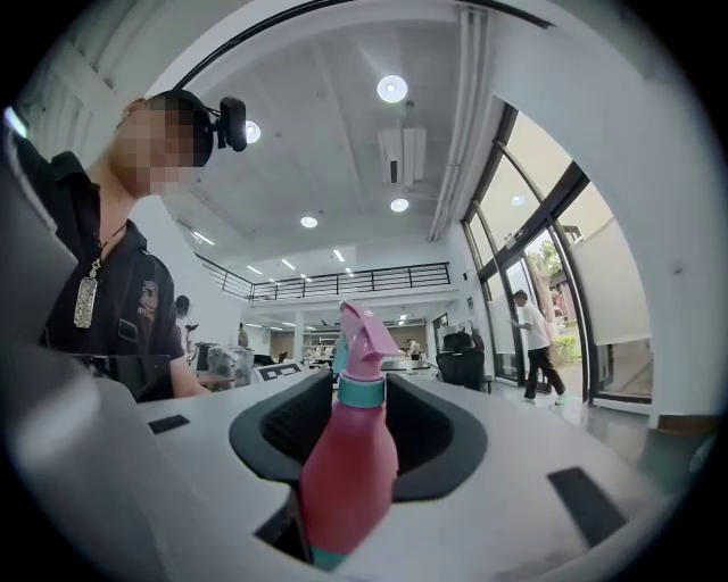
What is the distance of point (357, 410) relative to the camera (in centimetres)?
8.3

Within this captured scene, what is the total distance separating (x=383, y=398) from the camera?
8.7 cm

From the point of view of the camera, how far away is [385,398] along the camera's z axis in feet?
0.287

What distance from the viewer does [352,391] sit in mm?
85

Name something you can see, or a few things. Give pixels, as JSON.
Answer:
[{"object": "bottle", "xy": [341, 479]}]

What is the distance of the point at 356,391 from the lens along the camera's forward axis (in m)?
0.085

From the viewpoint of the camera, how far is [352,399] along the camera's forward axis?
0.084m

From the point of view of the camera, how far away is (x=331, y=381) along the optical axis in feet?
0.295
